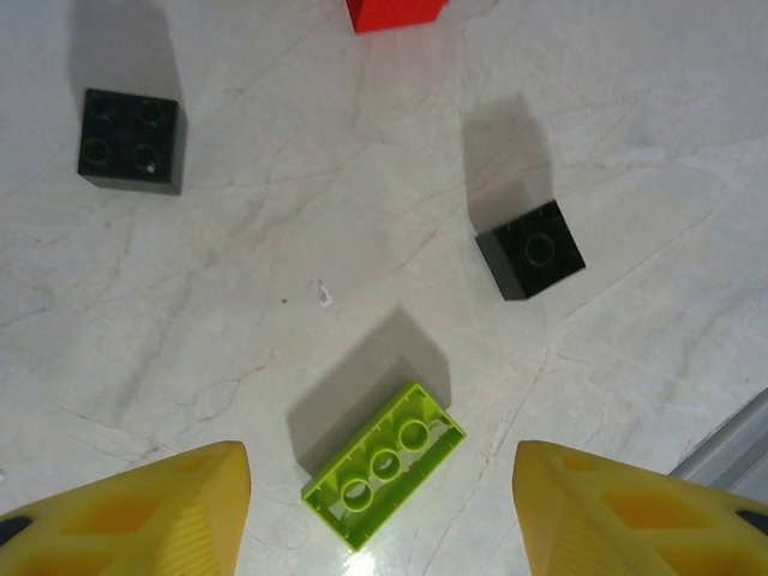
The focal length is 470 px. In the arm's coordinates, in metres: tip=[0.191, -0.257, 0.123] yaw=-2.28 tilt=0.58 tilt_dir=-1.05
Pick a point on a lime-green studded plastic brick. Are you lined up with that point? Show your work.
Lime-green studded plastic brick: pixel (364, 485)
Spot straight below the gripper: (324, 397)
Gap right in the picture: about 0.014 m
Gap up in the picture: about -0.035 m
Picture right, in the arm's axes = (cos(yaw), sin(yaw)) = (cos(-2.28), sin(-2.28)) = (-0.651, -0.759)
Picture up, in the arm's axes = (-sin(yaw), cos(yaw)) = (0.759, -0.651)
Move = gap right * picture right + gap up * picture up = 0.014 * (-0.651, -0.759) + (-0.035) * (0.759, -0.651) = (-0.036, 0.012) m
Goal = tip + move = (0.191, -0.257) + (-0.036, 0.012) = (0.155, -0.245) m
Distance to move = sqrt((-0.036)^2 + 0.012^2) = 0.038 m
Lined up (within 0.02 m)? 0.038 >= 0.02, so no
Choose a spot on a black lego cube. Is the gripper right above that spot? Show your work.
Black lego cube: pixel (529, 252)
Spot straight below the gripper: (324, 397)
Gap right in the picture: about 0.081 m
Gap up in the picture: about 0.058 m
Picture right, in the arm's axes = (cos(yaw), sin(yaw)) = (cos(-2.28), sin(-2.28)) = (-0.651, -0.759)
Picture up, in the arm's axes = (-sin(yaw), cos(yaw)) = (0.759, -0.651)
Move = gap right * picture right + gap up * picture up = 0.081 * (-0.651, -0.759) + 0.058 * (0.759, -0.651) = (-0.009, -0.099) m
Goal = tip + move = (0.191, -0.257) + (-0.009, -0.099) = (0.182, -0.356) m
Distance to move = sqrt((-0.009)^2 + (-0.099)^2) = 0.099 m
Lined up (within 0.02 m)? 0.099 >= 0.02, so no
